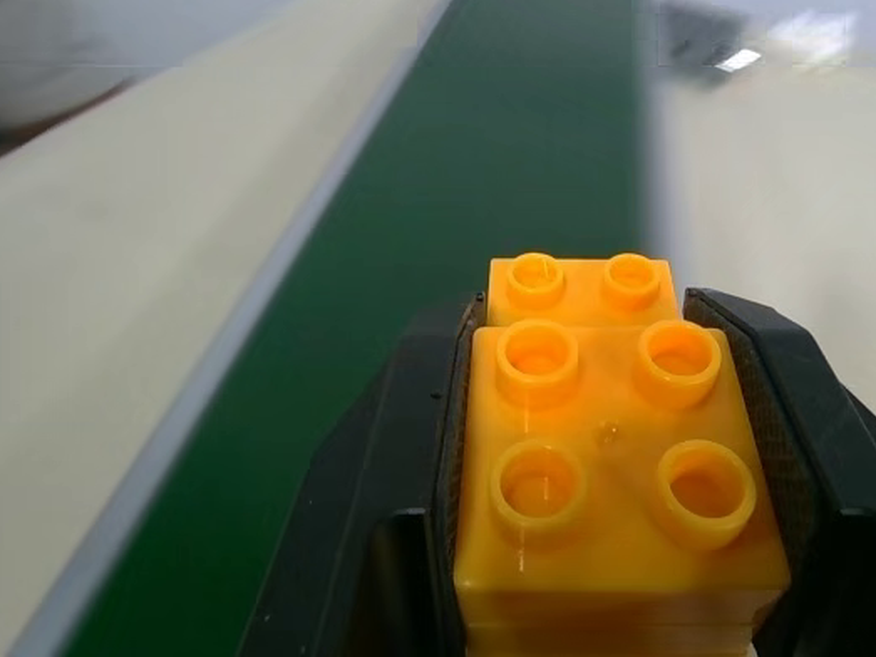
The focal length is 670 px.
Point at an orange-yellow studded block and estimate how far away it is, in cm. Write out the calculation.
Location: (627, 289)
Opposite edges: (489, 289), (672, 289)
Size in pixels = 672 - 489 = 183 px
True size ≈ 2.7 cm
Depth = focal length · true size / size in pixels = 670 · 2.7 / 183 = 9.9 cm
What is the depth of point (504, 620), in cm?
6.4
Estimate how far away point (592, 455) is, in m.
0.070
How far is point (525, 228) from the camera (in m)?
0.167
